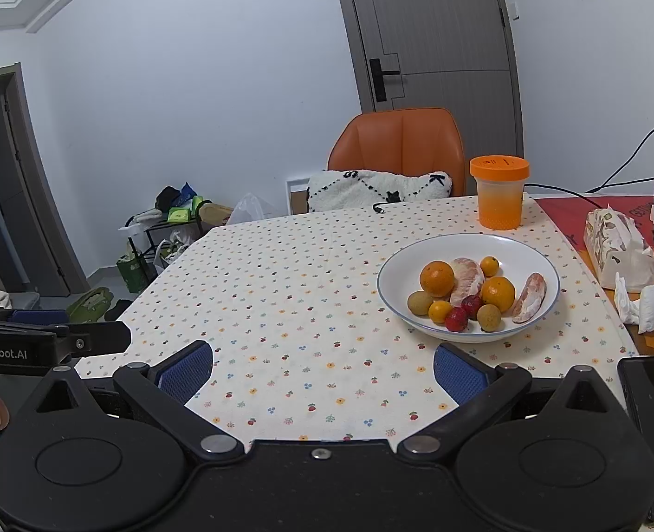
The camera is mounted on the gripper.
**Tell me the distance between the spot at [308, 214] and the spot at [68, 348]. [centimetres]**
around 62.3 cm

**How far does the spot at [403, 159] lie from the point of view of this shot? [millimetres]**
around 1088 mm

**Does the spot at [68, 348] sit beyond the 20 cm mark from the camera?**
no

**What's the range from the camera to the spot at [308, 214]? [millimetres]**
around 734 mm

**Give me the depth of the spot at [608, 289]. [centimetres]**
around 32.5 cm

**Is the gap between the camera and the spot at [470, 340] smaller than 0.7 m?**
yes

